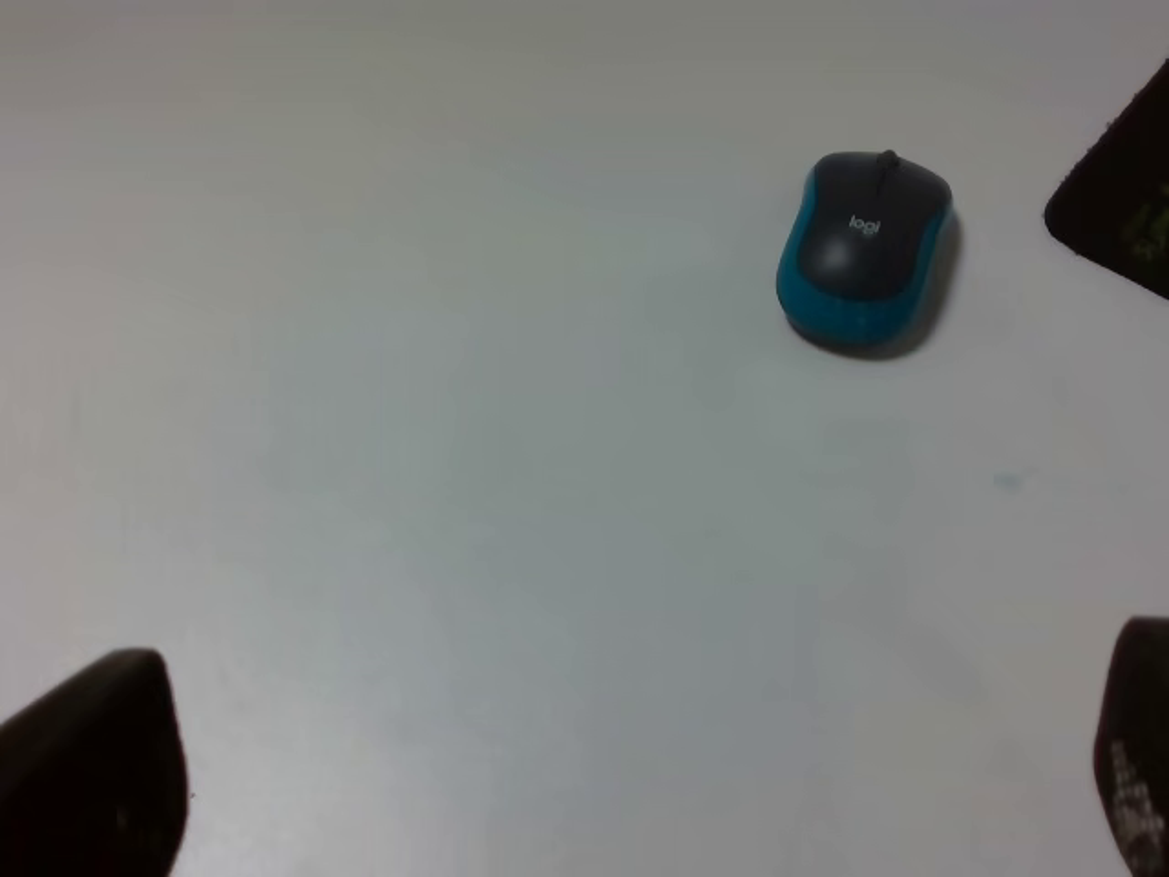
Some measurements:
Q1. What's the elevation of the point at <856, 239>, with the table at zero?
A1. 1.6 in.

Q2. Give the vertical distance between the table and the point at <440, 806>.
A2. 0.0 in.

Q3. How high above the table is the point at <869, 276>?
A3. 1.3 in.

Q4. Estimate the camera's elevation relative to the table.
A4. 13.8 in.

